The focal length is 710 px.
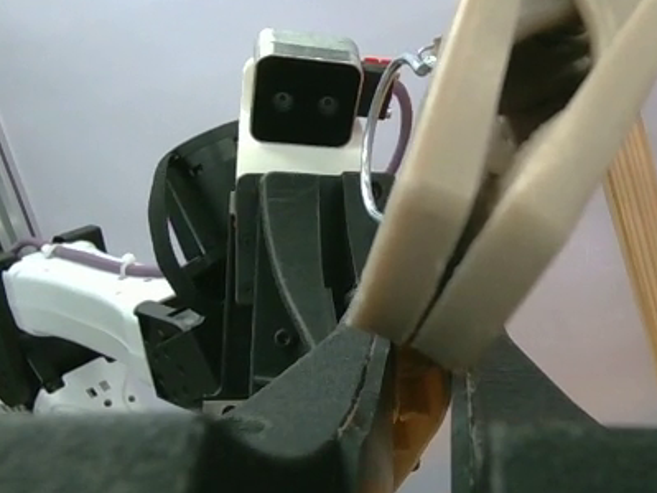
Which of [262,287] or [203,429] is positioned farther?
[262,287]

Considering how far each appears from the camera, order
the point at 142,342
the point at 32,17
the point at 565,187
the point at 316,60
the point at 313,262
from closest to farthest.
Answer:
the point at 565,187
the point at 313,262
the point at 316,60
the point at 142,342
the point at 32,17

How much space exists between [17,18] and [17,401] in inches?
17.10

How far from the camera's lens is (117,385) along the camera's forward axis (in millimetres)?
585

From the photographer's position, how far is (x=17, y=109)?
0.843 meters

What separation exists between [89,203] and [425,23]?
426mm

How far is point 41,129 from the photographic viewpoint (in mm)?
843

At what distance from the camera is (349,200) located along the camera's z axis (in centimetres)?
27.4

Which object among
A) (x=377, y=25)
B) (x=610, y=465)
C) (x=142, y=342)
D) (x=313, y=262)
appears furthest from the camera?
(x=377, y=25)

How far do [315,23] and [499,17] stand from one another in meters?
0.702

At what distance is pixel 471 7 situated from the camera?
7.9cm

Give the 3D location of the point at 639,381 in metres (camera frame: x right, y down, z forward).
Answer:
(0.356, 0.157, 0.772)

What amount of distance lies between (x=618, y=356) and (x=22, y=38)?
744 millimetres

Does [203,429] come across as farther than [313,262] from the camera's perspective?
No

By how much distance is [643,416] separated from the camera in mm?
781

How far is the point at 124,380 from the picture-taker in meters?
0.585

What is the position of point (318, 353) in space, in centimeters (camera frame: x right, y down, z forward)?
(-0.1, 1.4, 9.9)

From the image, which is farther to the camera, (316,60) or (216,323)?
(216,323)

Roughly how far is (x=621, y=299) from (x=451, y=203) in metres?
0.750

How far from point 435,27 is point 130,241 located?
0.417 metres

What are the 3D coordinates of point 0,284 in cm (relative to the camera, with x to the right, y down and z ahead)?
(-23.2, 2.6, 56.6)

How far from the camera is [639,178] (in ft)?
1.818

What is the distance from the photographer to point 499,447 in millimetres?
33
